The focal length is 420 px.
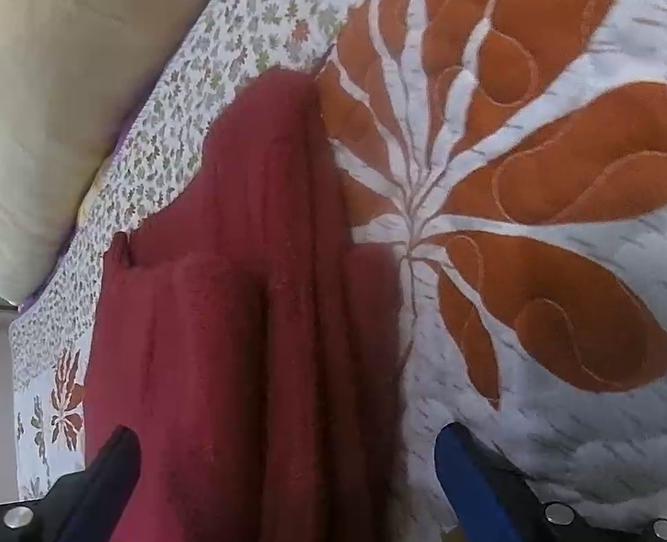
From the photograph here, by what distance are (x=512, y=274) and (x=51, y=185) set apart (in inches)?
21.90

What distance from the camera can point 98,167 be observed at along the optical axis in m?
0.467

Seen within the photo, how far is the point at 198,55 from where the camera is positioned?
27.7 cm

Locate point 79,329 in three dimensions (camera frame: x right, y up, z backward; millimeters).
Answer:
(-316, -68, -454)

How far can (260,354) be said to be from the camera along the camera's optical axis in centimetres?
12.8

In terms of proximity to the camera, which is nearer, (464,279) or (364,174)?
(464,279)

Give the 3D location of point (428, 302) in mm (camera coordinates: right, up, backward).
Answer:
(27, -8, -115)

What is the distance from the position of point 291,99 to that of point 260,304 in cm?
8.4

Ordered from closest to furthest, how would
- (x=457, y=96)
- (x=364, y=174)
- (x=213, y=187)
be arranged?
1. (x=457, y=96)
2. (x=364, y=174)
3. (x=213, y=187)

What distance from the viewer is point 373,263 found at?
0.129 meters

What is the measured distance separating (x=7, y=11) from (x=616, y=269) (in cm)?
43.5

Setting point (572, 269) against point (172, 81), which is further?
point (172, 81)

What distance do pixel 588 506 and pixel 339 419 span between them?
0.244 ft

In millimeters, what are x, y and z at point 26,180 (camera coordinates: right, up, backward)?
(-390, 130, -430)

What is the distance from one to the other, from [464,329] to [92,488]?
0.099m

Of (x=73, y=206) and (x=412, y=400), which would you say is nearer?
(x=412, y=400)

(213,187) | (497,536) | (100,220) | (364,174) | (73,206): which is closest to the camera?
(497,536)

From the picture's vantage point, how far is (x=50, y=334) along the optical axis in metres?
0.571

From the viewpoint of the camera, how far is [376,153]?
5.25 inches

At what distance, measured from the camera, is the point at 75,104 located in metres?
0.356

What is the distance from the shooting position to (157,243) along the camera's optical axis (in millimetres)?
248

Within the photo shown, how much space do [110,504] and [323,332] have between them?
78 millimetres

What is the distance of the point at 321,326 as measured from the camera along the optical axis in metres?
0.126
